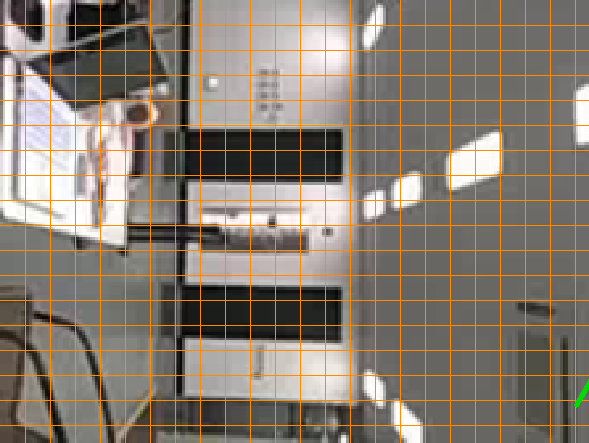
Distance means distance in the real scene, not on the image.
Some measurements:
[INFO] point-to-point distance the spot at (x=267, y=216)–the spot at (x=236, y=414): 2.7 meters.
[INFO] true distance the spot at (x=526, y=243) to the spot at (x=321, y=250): 5.2 meters.
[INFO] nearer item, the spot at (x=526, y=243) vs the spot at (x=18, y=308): The spot at (x=18, y=308).
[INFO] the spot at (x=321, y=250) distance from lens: 9.8 meters.
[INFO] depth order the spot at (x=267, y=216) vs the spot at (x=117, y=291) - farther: The spot at (x=267, y=216).
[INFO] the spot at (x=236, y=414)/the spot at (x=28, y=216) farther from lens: The spot at (x=236, y=414).
